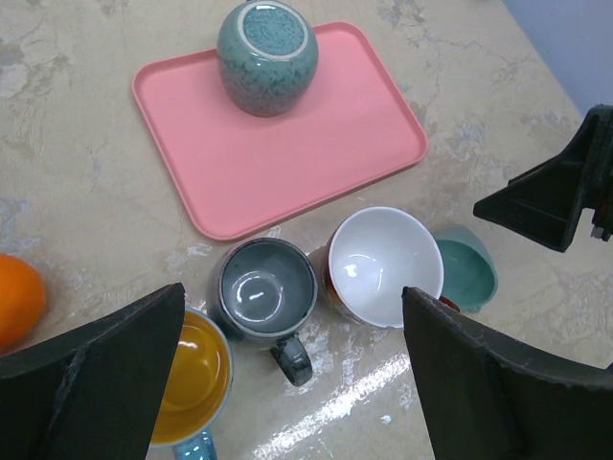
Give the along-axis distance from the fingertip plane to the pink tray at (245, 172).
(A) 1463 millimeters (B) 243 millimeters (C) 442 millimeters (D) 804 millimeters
B
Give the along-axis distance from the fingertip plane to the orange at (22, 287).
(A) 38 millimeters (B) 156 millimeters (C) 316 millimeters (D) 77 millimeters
D
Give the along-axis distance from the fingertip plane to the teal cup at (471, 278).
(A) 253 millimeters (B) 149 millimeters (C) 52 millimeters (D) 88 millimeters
B
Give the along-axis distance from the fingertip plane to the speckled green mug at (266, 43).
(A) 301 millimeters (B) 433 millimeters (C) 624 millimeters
A
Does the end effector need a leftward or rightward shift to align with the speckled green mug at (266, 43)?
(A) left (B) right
A
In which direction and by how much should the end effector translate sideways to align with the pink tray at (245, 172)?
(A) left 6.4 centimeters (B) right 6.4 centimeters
A
